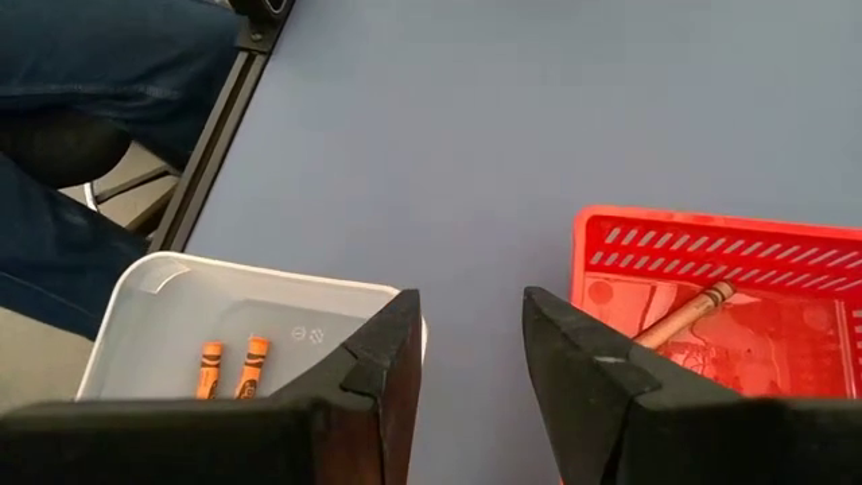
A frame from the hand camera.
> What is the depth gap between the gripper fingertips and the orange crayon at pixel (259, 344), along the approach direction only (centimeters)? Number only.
9
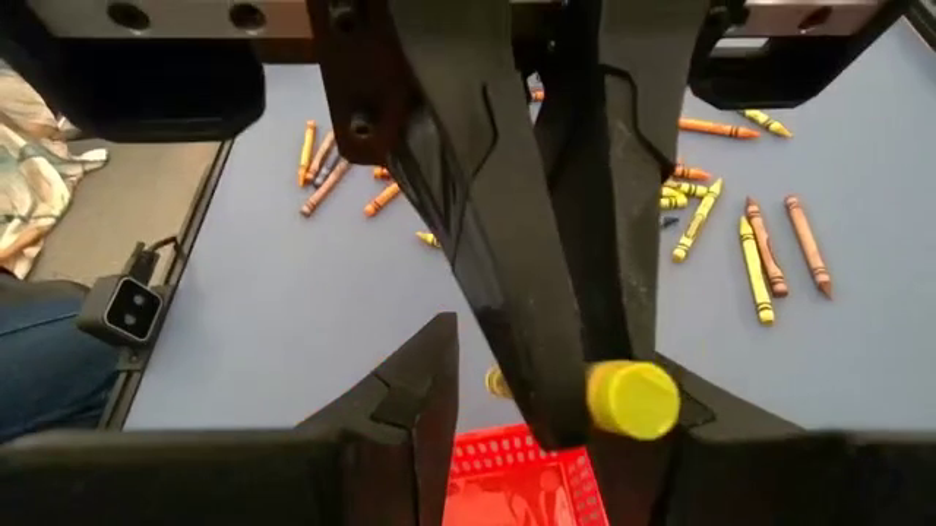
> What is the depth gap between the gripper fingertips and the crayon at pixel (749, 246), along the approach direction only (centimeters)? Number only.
25
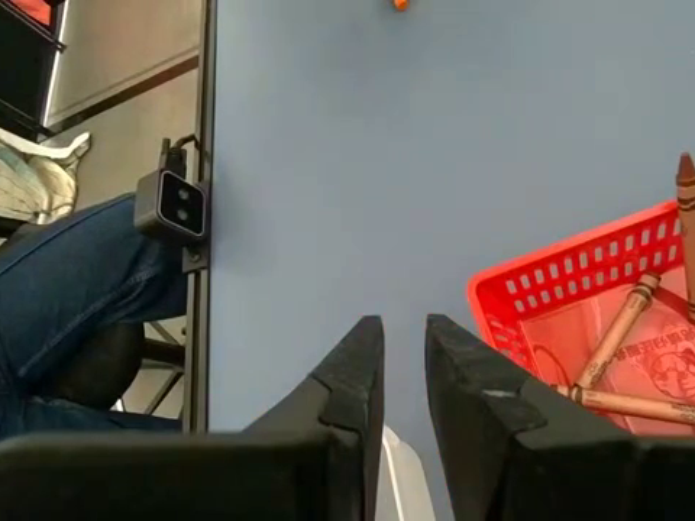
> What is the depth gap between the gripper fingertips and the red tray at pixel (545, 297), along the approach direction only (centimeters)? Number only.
12
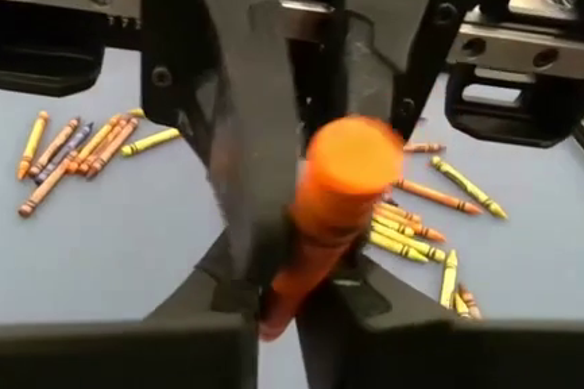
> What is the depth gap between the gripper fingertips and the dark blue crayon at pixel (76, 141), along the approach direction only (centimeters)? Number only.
32
